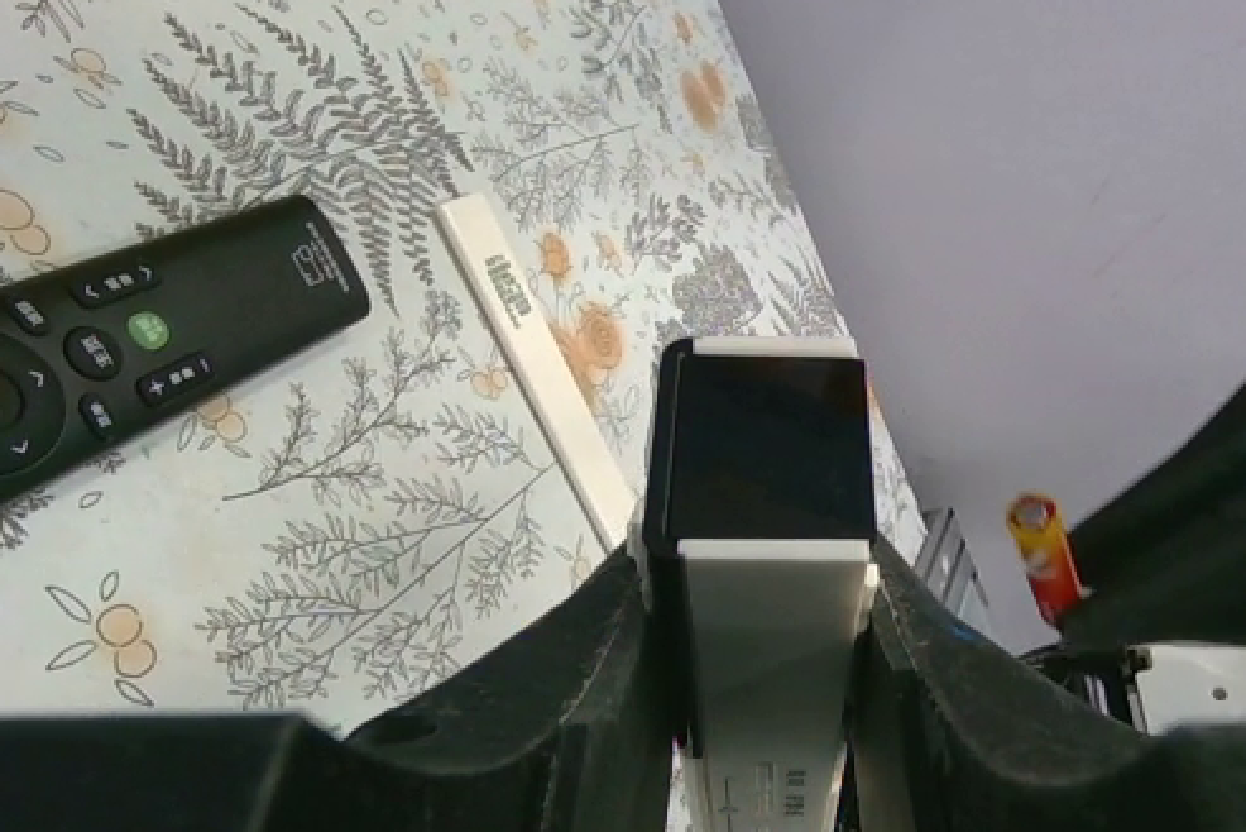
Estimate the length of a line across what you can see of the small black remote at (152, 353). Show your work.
Real size ≈ 3.7 cm
Edges: (102, 256), (180, 407)
Size in pixels = √((180 − 102)² + (407 − 256)²) = 170 px
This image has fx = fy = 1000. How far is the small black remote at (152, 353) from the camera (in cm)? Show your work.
Depth = focal length × real size / size in pixels = 1000 × 3.7 / 170 = 21.8 cm
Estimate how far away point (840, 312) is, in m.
0.785
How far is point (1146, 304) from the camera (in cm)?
71.8
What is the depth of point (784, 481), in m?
0.099
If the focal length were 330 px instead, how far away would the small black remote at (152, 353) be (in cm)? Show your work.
Depth = focal length × real size / size in pixels = 330 × 3.7 / 170 = 7.2 cm
